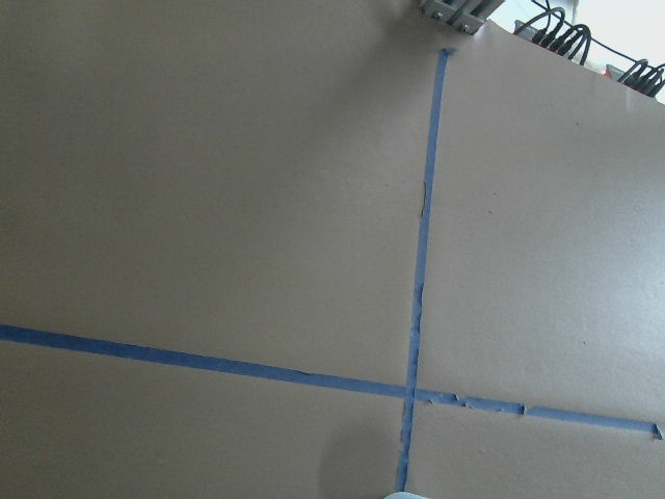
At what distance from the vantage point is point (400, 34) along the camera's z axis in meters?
0.482

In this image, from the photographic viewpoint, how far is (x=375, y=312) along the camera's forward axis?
1.387ft

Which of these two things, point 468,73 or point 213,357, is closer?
point 213,357

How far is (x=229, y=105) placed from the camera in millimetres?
405

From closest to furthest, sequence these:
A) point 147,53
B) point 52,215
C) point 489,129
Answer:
point 52,215 < point 147,53 < point 489,129

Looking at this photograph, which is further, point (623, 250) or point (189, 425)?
point (623, 250)

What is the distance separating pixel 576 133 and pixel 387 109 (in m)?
0.242

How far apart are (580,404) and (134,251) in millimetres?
446

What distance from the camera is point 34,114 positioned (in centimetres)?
34.9

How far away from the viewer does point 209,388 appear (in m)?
0.363

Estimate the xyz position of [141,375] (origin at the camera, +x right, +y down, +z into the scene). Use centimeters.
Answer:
(-13.7, 8.9, 34.8)

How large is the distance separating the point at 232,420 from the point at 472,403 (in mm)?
218

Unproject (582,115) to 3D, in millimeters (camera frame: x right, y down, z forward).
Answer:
(288, -158, 558)

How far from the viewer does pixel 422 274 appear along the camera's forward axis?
44.6cm

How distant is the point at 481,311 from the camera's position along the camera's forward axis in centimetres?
46.3

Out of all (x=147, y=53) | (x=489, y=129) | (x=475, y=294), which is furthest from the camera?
(x=489, y=129)

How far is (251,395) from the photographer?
1.225 ft

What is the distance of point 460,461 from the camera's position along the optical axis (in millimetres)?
429

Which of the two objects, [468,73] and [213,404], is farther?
[468,73]

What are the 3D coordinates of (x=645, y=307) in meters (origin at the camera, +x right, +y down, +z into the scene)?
(0.354, 0.062, 0.546)

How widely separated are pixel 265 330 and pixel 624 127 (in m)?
0.500

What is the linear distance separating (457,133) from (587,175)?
17.5cm

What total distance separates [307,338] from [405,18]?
33.4cm
